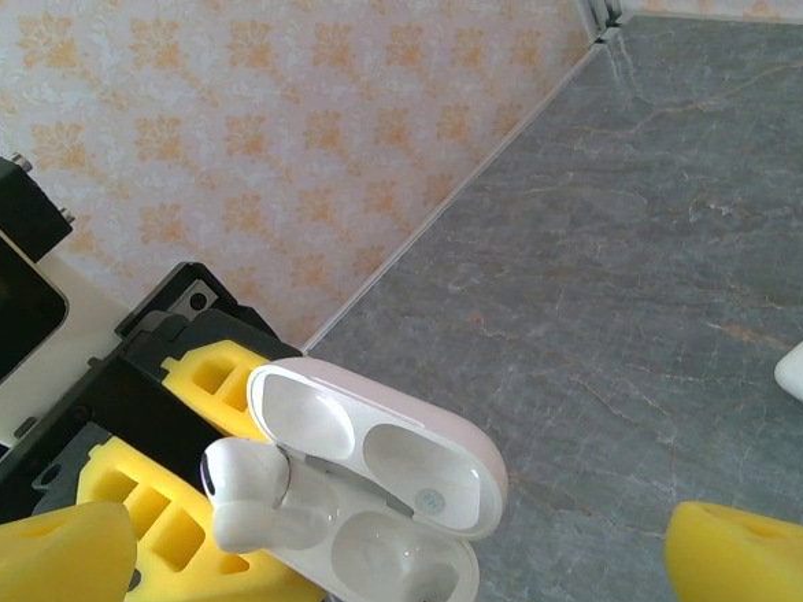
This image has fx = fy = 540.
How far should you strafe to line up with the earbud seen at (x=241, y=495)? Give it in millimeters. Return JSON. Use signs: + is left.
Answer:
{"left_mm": 31}
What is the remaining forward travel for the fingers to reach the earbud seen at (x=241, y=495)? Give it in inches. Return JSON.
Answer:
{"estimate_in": 0.4}
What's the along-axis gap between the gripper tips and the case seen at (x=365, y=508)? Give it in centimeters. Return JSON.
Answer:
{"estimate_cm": 1.3}
